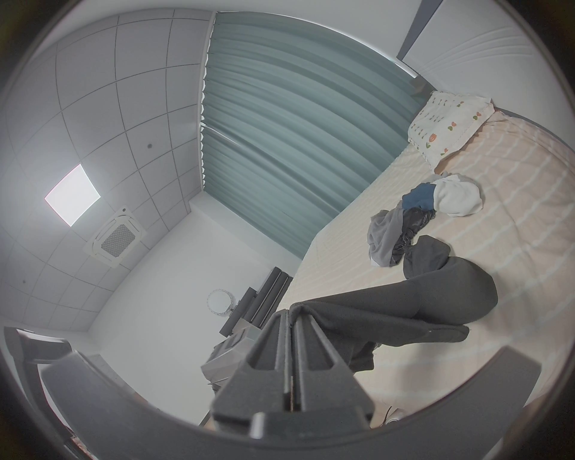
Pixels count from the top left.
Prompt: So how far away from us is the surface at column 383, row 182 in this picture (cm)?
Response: Around 103.4 cm.

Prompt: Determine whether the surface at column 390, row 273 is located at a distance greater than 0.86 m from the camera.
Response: no

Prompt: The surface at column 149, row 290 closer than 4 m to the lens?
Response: yes

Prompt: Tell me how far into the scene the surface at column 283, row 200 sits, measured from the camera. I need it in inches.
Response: Approximately 95.6 in.

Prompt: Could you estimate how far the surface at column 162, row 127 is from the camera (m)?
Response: The depth is 1.472 m.

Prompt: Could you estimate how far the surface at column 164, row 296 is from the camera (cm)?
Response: 244.9 cm, roughly.

